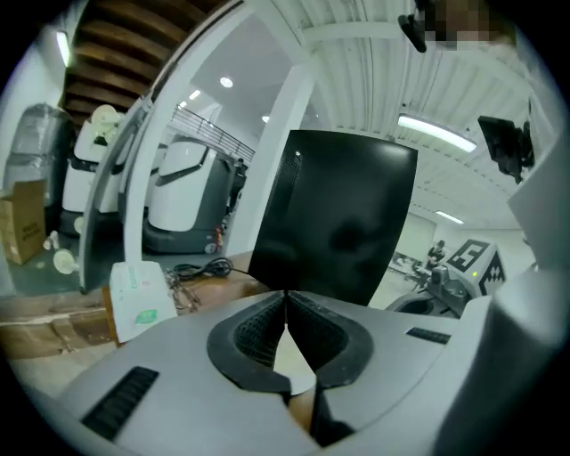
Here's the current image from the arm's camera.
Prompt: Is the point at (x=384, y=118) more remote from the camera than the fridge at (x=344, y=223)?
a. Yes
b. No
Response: a

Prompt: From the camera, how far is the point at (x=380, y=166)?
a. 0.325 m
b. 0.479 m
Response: a

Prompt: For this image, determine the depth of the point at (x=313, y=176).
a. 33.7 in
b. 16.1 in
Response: b

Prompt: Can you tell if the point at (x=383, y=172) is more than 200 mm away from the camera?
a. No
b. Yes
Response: b

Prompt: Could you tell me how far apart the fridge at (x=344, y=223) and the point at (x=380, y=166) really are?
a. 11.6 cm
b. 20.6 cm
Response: b

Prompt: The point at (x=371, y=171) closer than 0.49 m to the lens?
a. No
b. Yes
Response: b

